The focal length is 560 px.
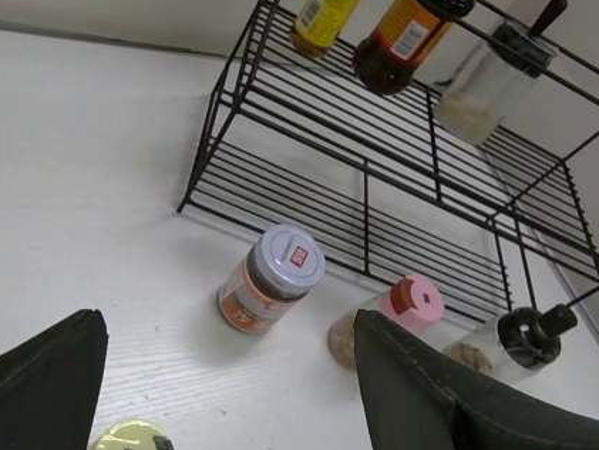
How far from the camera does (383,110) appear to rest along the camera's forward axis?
0.846 m

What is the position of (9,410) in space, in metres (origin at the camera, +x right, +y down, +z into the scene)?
(-0.046, 0.029, 0.082)

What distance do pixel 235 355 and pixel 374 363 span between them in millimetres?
376

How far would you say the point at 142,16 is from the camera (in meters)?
0.666

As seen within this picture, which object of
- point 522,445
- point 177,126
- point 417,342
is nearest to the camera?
point 522,445

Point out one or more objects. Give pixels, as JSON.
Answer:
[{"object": "rack", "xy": [389, 181]}]

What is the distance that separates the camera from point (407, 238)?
2.337 feet

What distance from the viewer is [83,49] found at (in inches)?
24.29

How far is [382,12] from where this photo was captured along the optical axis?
2.724ft

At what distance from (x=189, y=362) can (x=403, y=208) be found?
389 mm

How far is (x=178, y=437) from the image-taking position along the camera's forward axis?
1.368ft

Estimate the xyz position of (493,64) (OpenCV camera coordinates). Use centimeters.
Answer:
(18.2, -15.1, 55.4)

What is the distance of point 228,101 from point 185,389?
1.229 feet

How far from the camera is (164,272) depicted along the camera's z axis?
0.499 meters

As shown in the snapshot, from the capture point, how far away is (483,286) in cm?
73.0

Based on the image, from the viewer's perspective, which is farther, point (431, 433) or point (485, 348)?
point (485, 348)

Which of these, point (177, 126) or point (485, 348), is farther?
point (177, 126)

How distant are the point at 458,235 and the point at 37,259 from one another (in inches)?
21.30
